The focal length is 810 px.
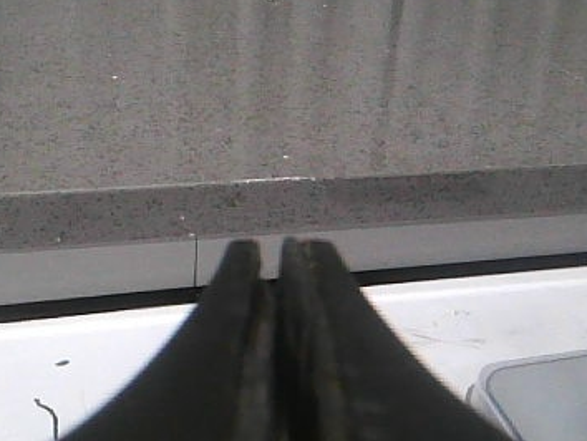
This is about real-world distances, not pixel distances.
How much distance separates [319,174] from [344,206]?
31 mm

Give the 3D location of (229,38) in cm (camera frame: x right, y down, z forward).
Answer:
(-6.4, -18.2, 80.1)

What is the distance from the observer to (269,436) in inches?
3.16

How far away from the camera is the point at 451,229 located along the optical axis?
61.0 centimetres

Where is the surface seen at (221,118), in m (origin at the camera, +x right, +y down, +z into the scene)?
(-0.056, -0.079, 0.624)

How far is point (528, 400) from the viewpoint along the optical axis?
18.33 inches

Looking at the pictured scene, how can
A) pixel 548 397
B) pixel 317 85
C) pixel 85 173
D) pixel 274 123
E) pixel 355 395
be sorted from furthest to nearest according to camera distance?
pixel 317 85
pixel 274 123
pixel 85 173
pixel 548 397
pixel 355 395

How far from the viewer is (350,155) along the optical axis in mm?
585

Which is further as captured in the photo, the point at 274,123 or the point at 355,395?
the point at 274,123

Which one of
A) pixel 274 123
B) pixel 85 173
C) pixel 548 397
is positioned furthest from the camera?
pixel 274 123

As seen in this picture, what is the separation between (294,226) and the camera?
1.859ft

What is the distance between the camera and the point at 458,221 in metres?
0.601

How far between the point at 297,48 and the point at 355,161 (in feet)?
0.814

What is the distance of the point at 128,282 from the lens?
56.3 centimetres

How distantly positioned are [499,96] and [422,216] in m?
0.183

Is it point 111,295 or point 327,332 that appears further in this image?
point 111,295

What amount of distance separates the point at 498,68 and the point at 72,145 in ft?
1.382

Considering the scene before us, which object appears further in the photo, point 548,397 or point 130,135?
point 130,135

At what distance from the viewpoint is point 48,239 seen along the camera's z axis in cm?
52.6

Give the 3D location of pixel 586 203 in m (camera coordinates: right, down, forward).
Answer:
(0.220, -0.014, 0.621)

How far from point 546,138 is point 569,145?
1.8 cm

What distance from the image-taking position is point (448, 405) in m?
0.079

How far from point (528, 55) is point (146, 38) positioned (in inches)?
15.16
